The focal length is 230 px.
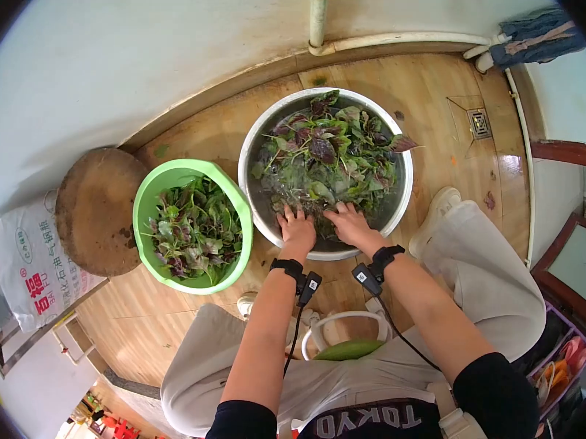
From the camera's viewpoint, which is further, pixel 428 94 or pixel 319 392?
pixel 428 94

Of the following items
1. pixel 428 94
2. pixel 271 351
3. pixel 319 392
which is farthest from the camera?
pixel 428 94

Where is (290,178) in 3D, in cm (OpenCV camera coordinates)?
(-0.7, -9.6, 52.7)

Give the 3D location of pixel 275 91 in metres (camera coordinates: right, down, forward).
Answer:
(-0.045, -0.336, 0.522)

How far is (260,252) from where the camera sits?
0.641m

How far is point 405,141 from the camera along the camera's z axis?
0.422m

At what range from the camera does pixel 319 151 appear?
1.526 ft

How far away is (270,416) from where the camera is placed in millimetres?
197

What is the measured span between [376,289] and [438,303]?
0.423 feet

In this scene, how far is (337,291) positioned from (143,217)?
601 millimetres

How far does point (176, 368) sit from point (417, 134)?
782 millimetres

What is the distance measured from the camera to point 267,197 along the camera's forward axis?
547 mm

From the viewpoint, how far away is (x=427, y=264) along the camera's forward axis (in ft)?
1.626

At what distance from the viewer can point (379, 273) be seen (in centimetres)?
38.2

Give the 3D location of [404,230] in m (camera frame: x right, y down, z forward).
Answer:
(0.317, 0.029, 0.591)

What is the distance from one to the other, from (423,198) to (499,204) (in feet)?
1.055

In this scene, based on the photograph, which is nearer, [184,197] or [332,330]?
[184,197]

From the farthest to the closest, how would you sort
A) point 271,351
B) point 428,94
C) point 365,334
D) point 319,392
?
point 365,334, point 428,94, point 319,392, point 271,351

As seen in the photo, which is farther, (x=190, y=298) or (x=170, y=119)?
(x=190, y=298)

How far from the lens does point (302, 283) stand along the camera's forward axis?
0.406 meters

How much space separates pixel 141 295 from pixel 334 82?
100.7 centimetres

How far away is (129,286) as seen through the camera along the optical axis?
0.719m

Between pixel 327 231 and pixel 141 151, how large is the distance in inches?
24.79
